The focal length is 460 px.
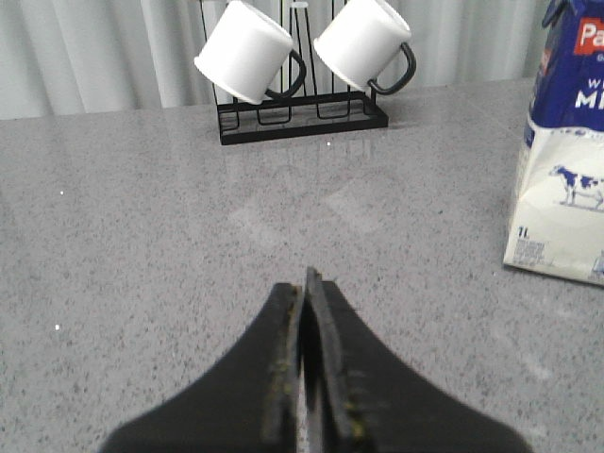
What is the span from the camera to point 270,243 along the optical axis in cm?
40.1

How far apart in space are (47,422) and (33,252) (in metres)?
0.193

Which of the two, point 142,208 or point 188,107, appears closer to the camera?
point 142,208

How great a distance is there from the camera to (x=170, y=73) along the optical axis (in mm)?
730

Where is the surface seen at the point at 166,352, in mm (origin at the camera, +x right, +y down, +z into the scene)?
(-88, 95, 301)

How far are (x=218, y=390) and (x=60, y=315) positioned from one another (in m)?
0.319

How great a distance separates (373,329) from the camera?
1.014 feet

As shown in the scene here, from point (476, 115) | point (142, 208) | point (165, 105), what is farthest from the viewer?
point (165, 105)

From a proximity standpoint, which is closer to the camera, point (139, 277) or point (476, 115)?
point (139, 277)

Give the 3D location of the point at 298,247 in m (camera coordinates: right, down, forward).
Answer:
(-0.004, 0.036, 0.393)

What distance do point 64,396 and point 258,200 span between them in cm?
24.5

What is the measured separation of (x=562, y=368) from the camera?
273 mm

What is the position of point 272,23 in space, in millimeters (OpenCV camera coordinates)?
(-36, -214, 545)

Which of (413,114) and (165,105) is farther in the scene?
(165,105)

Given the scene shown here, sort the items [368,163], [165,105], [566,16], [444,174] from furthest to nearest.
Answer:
[165,105] > [368,163] > [444,174] > [566,16]

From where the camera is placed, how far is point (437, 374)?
0.275 m

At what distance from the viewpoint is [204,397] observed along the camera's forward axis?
0.066m

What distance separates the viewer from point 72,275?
1.240 feet

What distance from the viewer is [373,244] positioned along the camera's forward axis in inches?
15.43

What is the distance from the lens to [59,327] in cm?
32.6

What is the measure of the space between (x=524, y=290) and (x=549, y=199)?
0.068 meters

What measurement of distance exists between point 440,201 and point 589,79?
0.629 feet

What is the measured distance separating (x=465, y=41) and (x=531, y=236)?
0.545m
